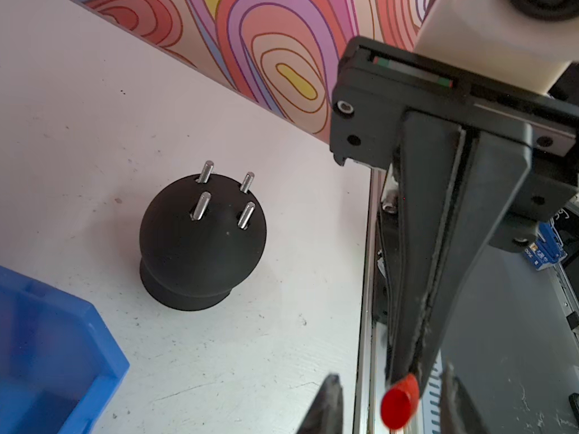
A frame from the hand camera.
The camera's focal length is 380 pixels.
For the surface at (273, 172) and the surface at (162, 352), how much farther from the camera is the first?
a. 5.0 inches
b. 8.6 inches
b
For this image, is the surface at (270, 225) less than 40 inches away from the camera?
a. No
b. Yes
b
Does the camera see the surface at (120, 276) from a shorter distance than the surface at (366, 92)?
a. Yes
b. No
b
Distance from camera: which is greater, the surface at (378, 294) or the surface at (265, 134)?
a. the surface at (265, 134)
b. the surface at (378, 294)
a
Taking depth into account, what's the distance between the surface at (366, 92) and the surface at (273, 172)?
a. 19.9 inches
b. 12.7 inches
a
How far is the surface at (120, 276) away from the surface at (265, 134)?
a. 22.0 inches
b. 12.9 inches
b
